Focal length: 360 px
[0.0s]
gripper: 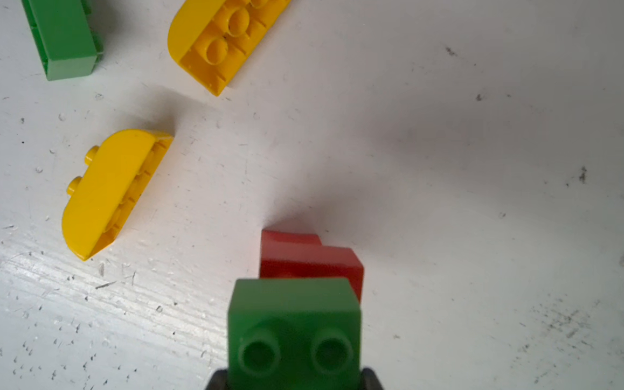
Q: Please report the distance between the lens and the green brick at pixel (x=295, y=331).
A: 3.3 inches.
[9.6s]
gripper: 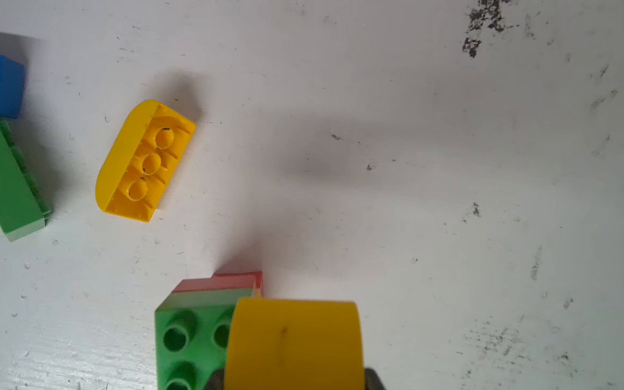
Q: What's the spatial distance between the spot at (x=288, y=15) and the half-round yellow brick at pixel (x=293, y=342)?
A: 8.1 inches.
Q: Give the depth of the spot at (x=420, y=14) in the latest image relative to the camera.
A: 9.6 inches.
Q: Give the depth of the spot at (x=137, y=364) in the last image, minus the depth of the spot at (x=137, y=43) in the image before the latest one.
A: 1.9 inches.
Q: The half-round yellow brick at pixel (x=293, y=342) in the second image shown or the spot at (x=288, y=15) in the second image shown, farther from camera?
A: The spot at (x=288, y=15) in the second image shown.
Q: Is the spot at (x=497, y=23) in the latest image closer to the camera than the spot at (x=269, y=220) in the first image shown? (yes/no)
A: No.
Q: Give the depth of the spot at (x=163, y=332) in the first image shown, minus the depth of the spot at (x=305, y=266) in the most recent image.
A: -1.4 inches.
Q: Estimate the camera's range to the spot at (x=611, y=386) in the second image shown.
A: 10.4 inches.
